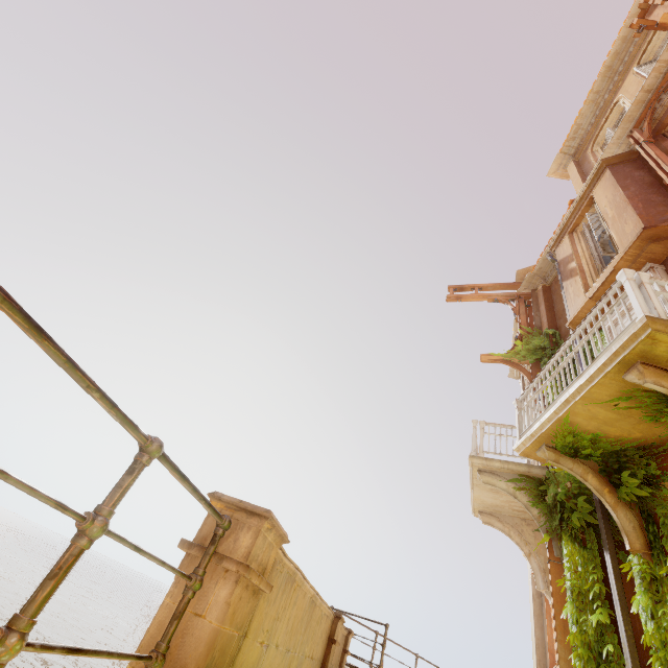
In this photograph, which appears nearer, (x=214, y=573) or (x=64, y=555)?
(x=64, y=555)

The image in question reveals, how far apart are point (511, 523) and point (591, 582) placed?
4.16m

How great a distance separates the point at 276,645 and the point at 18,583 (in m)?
90.8

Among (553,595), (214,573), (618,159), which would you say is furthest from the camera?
(618,159)

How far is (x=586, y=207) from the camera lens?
9.90m

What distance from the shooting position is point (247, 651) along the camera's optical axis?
2736mm

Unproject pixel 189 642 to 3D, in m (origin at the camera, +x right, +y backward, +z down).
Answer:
(-0.87, -2.01, 1.85)

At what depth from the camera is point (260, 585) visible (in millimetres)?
2406

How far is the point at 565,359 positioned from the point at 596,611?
4091 millimetres

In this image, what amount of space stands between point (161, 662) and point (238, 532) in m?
0.73

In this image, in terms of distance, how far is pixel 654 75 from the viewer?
8.19 metres

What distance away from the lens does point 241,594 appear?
2270mm

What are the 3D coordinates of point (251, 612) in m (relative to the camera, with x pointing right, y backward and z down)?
(-0.61, -2.45, 2.04)

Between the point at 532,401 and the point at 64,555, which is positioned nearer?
the point at 64,555

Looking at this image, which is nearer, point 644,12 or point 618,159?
point 644,12

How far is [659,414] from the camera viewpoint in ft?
15.4

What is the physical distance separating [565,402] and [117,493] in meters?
5.94

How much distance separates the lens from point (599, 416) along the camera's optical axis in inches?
201

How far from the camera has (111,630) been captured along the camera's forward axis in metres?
58.0

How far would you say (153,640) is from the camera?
2.03 m

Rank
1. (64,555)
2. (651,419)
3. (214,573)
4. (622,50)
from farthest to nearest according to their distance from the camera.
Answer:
(622,50), (651,419), (214,573), (64,555)

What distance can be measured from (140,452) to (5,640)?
0.66 m

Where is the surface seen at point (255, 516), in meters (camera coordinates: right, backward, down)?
(-0.58, -2.46, 1.34)
